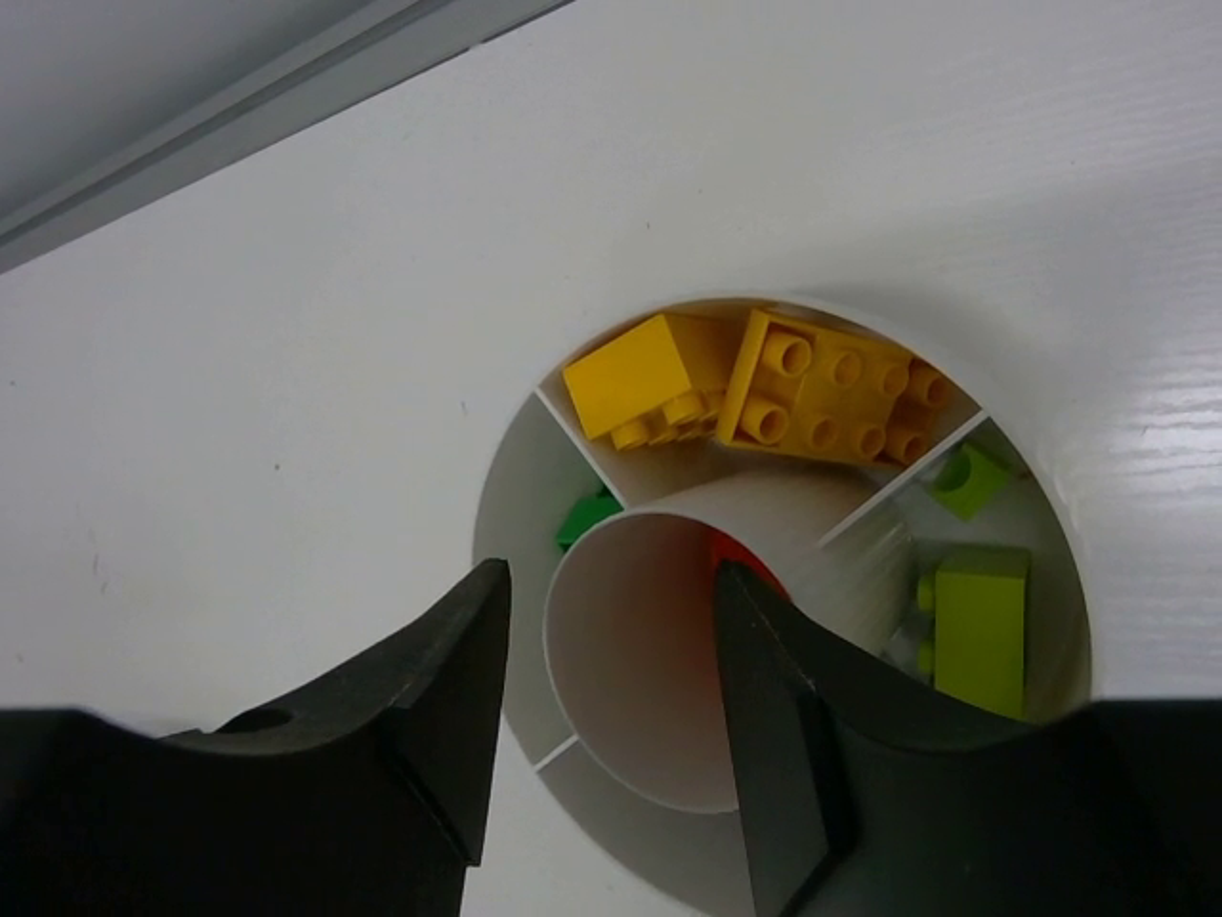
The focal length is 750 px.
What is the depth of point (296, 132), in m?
0.361
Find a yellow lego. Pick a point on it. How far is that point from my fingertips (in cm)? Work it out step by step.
Where the fingertips would meet: pixel (610, 577), depth ≈ 14.9 cm
Yellow lego: pixel (652, 386), depth ≈ 17.4 cm
Ahead = object depth - fingertip depth = 17.4 - 14.9 = 2.5 cm
Right of the fingertips ≈ 0.9 cm
Down from the fingertips ≈ -4.0 cm
Distance = √(ahead² + right² + down²) = √(2.5² + 0.9² + (-4.0)²) = 4.8 cm
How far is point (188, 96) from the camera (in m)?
0.423
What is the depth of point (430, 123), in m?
0.317
